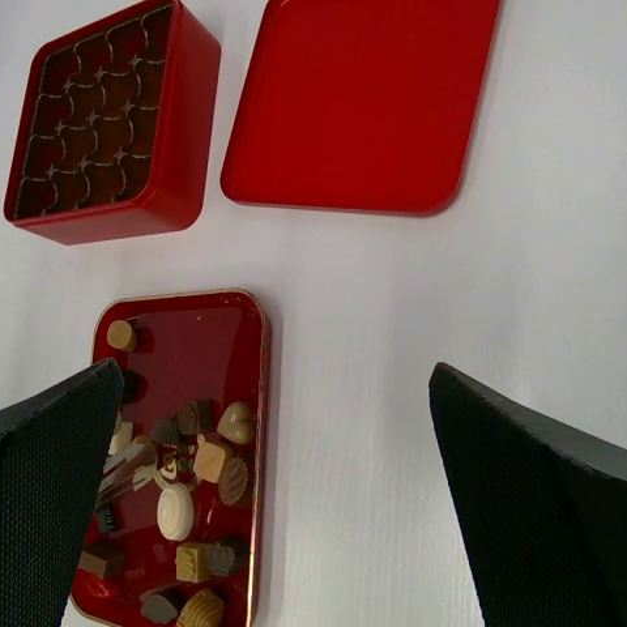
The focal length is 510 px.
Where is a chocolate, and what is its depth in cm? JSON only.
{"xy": [235, 477], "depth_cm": 33.7}
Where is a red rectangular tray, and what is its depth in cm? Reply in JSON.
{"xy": [114, 137], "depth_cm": 42.5}
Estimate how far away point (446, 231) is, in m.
0.317
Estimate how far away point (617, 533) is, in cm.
6.7
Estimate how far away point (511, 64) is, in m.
0.318
